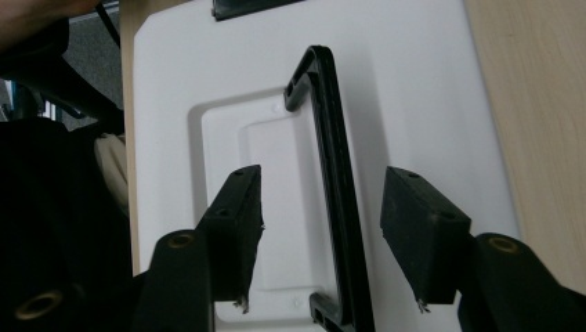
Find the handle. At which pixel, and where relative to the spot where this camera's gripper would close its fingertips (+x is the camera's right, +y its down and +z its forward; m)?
(337, 187), offset (0.006, 0.000, -0.014)

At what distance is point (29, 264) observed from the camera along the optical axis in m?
0.326

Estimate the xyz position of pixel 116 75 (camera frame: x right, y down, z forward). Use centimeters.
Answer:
(-65.5, -33.7, 111.1)

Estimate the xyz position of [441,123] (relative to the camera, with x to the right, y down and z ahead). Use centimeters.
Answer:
(6.5, -1.8, 13.1)

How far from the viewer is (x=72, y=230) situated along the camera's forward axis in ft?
1.116

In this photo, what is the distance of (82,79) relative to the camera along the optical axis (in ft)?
1.632

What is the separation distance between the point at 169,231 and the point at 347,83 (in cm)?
11.3

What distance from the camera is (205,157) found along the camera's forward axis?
15.6 centimetres

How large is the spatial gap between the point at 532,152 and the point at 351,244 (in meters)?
0.246

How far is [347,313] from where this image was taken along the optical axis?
9.6 cm

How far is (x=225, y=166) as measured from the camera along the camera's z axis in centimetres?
15.2

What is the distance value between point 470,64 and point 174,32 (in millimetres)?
149

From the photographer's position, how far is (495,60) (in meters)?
0.268

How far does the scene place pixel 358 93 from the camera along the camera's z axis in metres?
0.139

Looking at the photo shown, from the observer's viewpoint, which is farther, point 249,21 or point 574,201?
point 574,201

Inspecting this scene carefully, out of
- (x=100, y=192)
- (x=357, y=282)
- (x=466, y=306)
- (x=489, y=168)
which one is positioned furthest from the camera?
(x=100, y=192)

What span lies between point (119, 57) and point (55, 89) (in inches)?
29.83

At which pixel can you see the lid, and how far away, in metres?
(415, 104), 0.134 metres

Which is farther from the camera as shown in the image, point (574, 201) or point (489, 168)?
point (574, 201)
